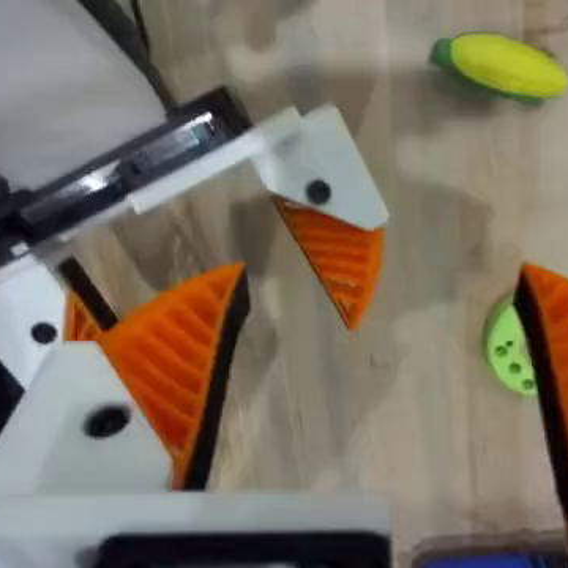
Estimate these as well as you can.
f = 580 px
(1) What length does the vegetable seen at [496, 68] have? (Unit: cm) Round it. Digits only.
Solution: 9
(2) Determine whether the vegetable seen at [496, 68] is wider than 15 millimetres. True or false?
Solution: True
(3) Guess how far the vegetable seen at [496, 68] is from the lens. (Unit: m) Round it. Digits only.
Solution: 0.36
